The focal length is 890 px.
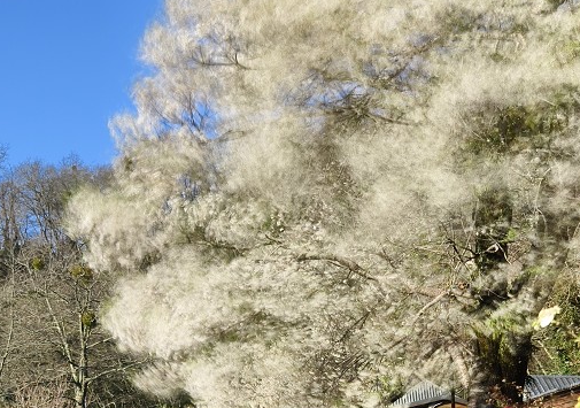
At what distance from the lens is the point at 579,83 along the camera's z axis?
1037 cm

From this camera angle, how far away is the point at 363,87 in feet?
40.5

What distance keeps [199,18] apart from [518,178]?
570cm

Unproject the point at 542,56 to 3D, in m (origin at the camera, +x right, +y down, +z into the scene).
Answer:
(3.03, -1.77, 10.60)

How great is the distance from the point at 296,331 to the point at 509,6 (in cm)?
526

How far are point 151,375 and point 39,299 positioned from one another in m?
28.5

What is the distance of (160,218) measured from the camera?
14.1 m

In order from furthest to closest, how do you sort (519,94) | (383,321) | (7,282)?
(7,282), (383,321), (519,94)

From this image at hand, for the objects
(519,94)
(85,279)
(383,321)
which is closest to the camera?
(519,94)

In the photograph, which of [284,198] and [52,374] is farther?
[52,374]

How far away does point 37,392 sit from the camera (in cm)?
3867

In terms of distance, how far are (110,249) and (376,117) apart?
5.10 meters

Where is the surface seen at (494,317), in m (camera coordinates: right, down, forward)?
(2.76, 1.53, 11.84)

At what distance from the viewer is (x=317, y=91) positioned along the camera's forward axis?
12.6 m

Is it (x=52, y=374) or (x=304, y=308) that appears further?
(x=52, y=374)

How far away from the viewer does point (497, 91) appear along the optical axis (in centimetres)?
1069

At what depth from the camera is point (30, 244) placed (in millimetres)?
43384

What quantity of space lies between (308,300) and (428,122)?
3003 millimetres

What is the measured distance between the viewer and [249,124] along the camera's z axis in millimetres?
13074

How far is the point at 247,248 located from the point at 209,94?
245cm

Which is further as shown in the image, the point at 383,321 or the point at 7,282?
the point at 7,282

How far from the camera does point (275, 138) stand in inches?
494

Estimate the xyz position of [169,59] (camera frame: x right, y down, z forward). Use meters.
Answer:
(-1.85, -2.24, 14.14)
